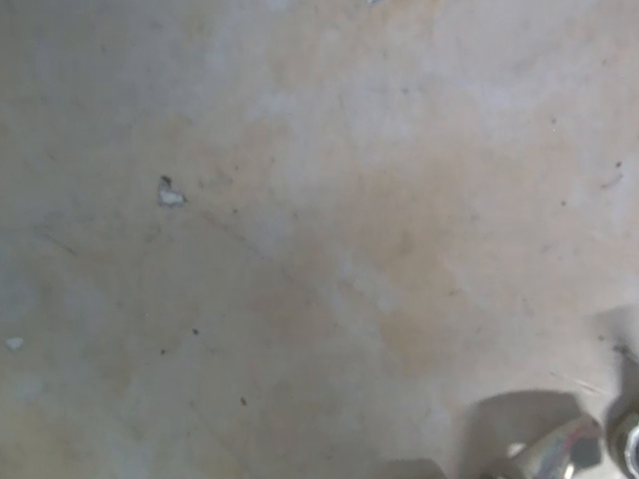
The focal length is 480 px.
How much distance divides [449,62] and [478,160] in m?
0.018

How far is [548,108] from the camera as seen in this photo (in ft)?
0.293

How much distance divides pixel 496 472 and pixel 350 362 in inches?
1.39

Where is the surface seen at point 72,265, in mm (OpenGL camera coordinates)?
(-50, -6, -110)

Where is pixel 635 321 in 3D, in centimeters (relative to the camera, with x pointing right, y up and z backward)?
(6.2, -1.5, -8.5)

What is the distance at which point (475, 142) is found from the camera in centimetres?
9.2

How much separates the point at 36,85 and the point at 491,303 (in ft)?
0.325

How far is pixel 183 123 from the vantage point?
0.343 ft

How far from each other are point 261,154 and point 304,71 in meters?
0.017

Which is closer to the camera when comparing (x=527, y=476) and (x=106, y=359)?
(x=527, y=476)

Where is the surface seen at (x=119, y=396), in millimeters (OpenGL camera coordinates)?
(-42, -32, -108)

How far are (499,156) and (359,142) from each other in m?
0.027

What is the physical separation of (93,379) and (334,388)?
52 mm

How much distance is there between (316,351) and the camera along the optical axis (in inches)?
3.89

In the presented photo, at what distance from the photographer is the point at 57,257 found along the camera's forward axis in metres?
0.110

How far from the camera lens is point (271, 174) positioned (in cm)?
10.1

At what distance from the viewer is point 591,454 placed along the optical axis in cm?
8.2

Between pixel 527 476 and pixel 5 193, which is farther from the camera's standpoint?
pixel 5 193

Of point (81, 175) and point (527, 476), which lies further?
point (81, 175)

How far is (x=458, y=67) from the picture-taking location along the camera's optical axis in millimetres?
93

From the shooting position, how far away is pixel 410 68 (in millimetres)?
95
